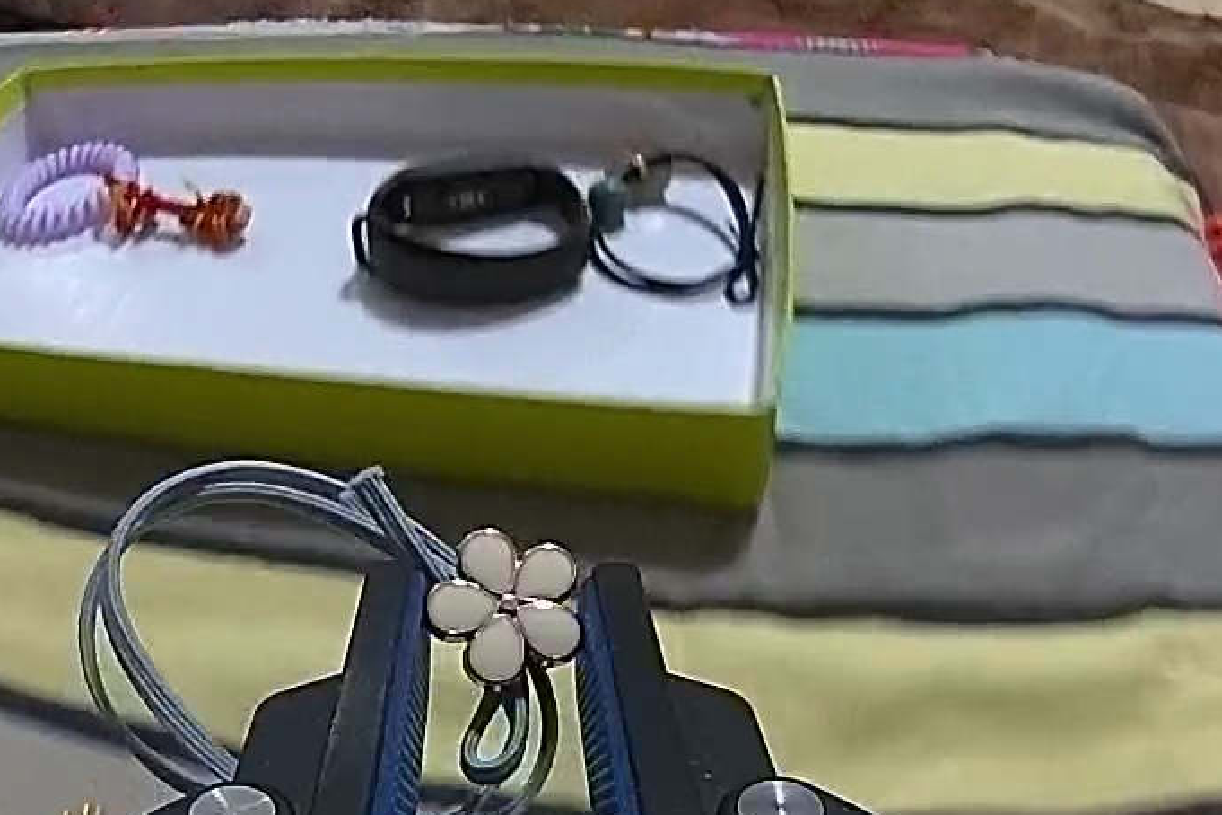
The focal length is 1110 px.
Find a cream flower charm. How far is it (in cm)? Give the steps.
Position in the image: (503, 604)
Edges: (503, 534), (503, 686)
Apparent size = 686 − 534 = 152 px
Physical size ≈ 1.7 cm
Distance from the camera = focal length × physical size ÷ apparent size = 1110 × 1.7 ÷ 152 = 12.4 cm
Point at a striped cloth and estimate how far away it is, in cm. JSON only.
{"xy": [1032, 604], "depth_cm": 21.1}
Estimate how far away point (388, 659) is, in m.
0.100
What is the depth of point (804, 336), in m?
0.290
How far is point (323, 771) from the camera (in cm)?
8.3
